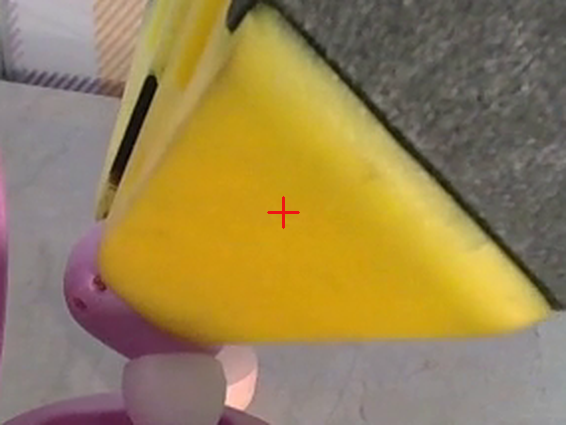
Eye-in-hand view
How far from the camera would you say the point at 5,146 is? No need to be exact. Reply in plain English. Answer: The camera is separated from the point at 5,146 by 23 inches.
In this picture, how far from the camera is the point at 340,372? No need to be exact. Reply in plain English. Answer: Looking through the camera, the point at 340,372 is about 15 inches away.
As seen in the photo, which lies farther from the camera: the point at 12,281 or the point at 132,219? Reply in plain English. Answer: Between the point at 12,281 and the point at 132,219, the object deeper in the scene is the point at 12,281.
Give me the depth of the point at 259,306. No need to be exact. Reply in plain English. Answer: The distance between the lens and the point at 259,306 is 3 inches.
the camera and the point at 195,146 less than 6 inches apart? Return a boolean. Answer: true
